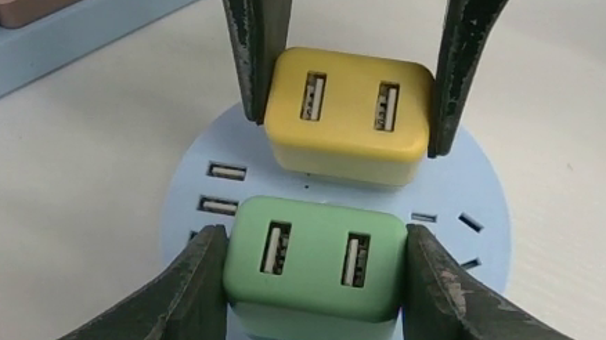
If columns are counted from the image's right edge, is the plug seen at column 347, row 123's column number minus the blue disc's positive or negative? positive
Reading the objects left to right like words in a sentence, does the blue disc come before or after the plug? after
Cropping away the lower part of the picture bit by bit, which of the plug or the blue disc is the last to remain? the plug
